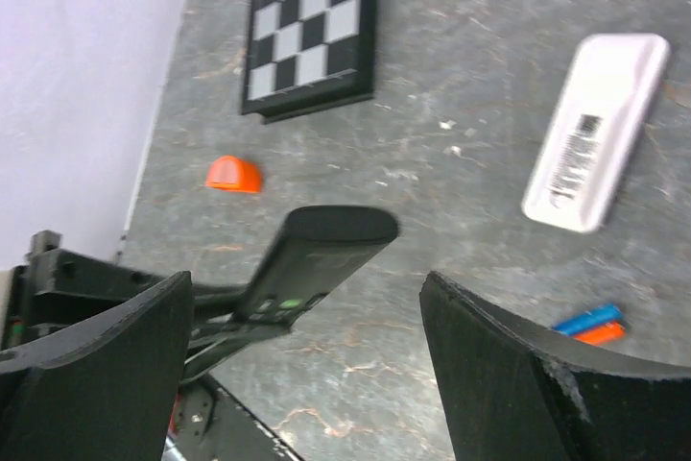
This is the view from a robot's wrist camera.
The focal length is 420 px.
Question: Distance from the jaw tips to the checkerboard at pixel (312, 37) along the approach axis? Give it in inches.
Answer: 13.2

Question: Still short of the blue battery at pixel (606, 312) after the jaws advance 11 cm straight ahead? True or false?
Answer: False

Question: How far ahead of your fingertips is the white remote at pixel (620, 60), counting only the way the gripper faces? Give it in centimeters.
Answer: 17.3

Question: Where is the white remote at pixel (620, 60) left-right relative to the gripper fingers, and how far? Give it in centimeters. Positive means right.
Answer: +20.2

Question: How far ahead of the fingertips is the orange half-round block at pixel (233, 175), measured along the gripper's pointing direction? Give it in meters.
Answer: 0.276

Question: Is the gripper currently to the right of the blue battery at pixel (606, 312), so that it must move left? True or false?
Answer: False

